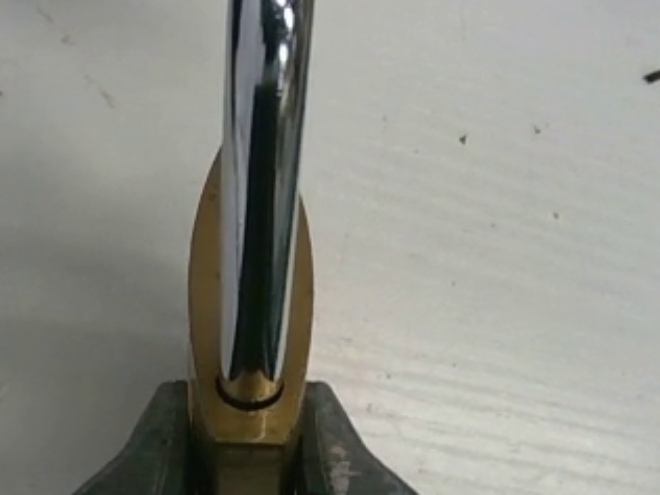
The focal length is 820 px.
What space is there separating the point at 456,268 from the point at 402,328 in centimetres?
2.0

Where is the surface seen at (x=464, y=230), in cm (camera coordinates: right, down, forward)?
(3.1, -0.4, 19.6)

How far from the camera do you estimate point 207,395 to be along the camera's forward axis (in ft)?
0.314

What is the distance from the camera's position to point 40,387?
0.163 metres

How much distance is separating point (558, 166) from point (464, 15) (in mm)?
47

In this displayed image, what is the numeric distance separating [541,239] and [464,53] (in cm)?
5.3

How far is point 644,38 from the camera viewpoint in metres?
0.229

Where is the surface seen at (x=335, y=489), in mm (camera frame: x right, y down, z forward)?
(1, 28, 93)

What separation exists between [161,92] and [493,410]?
0.347ft

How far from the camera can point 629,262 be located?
202 mm

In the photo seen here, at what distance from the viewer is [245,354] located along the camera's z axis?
9.0 cm

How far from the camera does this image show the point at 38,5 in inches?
7.68

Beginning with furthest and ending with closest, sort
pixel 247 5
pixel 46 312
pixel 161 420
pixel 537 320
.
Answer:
1. pixel 537 320
2. pixel 46 312
3. pixel 161 420
4. pixel 247 5

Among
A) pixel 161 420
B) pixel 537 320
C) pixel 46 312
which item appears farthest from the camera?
pixel 537 320

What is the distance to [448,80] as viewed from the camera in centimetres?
21.1

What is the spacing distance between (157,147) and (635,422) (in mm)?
126

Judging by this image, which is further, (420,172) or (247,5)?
(420,172)

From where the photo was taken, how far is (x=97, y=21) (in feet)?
0.645

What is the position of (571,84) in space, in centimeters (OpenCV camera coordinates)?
(6.2, -4.2, 21.8)

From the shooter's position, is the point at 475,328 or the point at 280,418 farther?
the point at 475,328

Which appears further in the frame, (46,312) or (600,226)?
(600,226)

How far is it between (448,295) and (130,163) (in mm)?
79

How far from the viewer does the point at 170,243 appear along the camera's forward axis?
0.180 m
